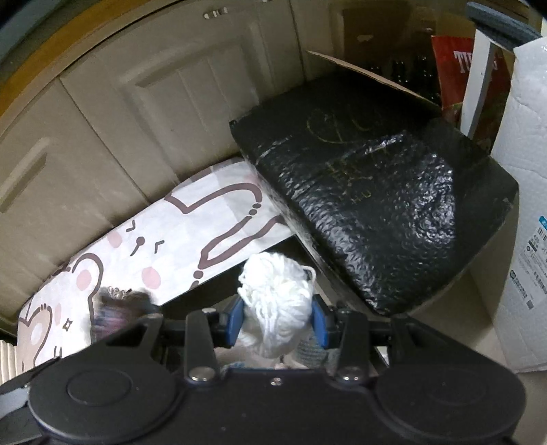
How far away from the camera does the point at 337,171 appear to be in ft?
0.849

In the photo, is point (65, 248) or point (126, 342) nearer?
point (126, 342)

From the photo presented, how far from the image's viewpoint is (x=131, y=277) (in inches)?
13.59

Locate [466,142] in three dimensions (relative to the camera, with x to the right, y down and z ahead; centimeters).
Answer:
(23.3, -11.8, 23.6)

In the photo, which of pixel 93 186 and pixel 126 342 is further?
pixel 93 186

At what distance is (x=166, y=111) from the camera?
0.325 meters

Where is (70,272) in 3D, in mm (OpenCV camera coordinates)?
(-420, 71, 378)

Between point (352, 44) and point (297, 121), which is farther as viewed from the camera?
point (352, 44)

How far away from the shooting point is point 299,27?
0.303 meters

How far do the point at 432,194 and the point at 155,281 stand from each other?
36.7cm

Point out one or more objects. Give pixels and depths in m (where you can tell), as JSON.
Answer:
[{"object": "white yarn skein", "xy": [277, 301], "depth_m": 0.122}, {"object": "red bag", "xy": [455, 75], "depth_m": 0.243}, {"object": "black bubble-wrapped box", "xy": [376, 212], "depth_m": 0.226}, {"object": "white paper-towel pack", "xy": [523, 205]}]

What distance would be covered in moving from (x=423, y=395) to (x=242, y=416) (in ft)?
0.131

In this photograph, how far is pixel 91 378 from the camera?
0.043 meters

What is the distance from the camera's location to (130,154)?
1.133 feet

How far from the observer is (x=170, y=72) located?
0.282 metres

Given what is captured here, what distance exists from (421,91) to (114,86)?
0.504 m

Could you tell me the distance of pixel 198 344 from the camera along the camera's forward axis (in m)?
0.069

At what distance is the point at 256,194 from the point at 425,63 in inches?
17.34
